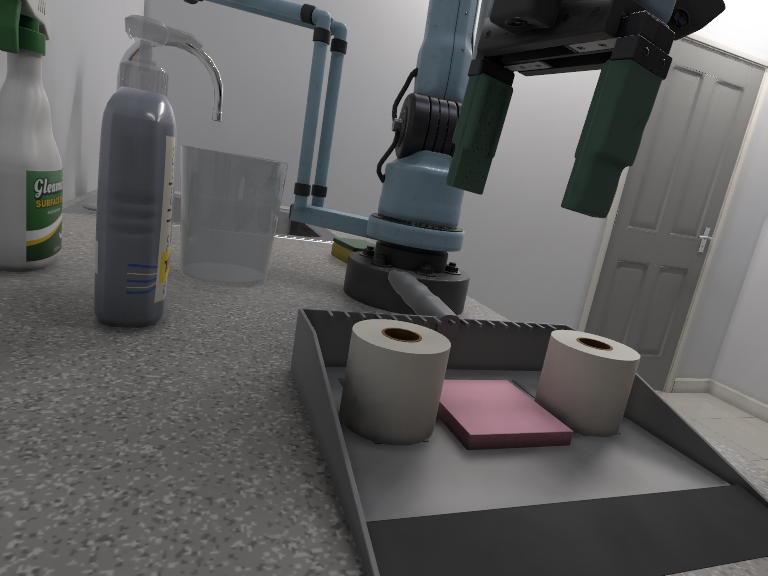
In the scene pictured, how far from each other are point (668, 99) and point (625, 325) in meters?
1.275

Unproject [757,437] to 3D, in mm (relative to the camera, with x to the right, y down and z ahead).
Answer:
(2083, 834, 2723)

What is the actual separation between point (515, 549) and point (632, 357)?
176mm

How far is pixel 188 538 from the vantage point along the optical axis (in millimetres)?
193

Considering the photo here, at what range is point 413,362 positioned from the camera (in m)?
0.267

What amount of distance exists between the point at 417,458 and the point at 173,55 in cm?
197.1

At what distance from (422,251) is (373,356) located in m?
0.323

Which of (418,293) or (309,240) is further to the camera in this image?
(309,240)

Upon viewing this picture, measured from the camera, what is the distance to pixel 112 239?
36.1 cm

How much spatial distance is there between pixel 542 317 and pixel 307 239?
202.8cm

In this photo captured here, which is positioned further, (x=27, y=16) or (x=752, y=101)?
(x=752, y=101)

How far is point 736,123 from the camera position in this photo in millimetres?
2788

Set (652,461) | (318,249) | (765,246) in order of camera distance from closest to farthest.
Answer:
(652,461)
(318,249)
(765,246)

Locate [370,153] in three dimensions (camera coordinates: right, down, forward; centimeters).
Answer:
(-5.9, -58.9, 213.9)

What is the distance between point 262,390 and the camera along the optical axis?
12.75 inches

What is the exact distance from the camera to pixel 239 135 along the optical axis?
194.7 cm

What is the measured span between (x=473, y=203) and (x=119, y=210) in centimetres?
214.0

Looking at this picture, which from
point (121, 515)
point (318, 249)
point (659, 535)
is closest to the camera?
point (121, 515)

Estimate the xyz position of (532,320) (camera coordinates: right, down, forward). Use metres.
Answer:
(0.815, 0.178, 2.681)

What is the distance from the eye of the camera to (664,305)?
2.994 metres

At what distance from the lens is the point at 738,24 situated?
260.4 centimetres

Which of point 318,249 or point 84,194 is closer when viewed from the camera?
point 318,249

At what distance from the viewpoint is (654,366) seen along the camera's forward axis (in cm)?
310.5
